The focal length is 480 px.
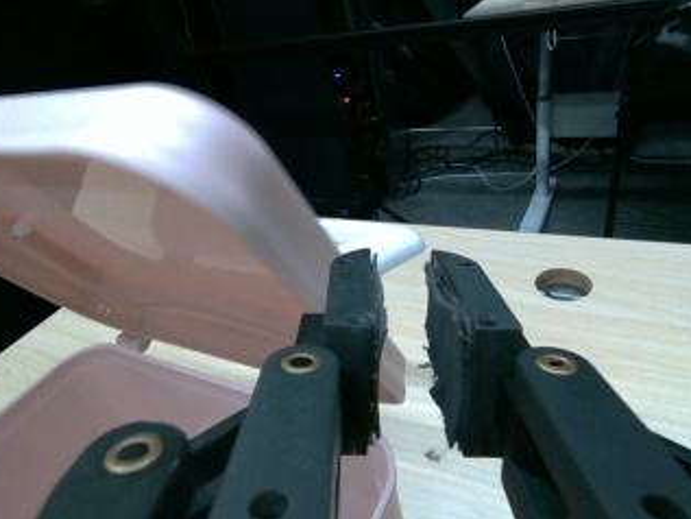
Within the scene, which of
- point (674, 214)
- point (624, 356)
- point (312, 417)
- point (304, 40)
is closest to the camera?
point (312, 417)

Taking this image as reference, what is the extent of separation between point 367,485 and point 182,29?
1389mm

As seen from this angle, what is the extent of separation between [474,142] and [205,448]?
7.642 feet

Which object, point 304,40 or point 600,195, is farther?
point 600,195

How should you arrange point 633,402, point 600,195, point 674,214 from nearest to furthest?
1. point 633,402
2. point 674,214
3. point 600,195

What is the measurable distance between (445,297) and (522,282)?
38.6 centimetres

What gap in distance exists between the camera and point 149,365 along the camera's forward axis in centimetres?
26.8

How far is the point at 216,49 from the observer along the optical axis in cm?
131.2

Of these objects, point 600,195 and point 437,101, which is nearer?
point 600,195

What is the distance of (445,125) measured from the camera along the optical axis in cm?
221.8

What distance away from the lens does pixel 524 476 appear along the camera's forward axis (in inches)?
2.71

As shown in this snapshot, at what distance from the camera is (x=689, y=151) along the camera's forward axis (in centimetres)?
101.4

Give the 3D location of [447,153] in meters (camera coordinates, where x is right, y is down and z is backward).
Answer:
(0.481, -0.495, -2.204)

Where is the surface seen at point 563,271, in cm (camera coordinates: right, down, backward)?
(21.1, 1.2, -45.1)

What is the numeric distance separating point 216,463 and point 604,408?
0.052m

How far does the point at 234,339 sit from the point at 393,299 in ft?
0.857

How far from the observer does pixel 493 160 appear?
2055 millimetres

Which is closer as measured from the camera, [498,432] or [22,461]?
[498,432]

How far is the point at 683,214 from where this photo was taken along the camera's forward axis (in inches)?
58.20

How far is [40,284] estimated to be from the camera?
0.797ft

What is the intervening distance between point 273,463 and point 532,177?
198.4 centimetres

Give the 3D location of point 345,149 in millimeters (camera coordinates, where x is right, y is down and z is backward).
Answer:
(1, -372, -1605)

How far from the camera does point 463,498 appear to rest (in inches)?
11.52
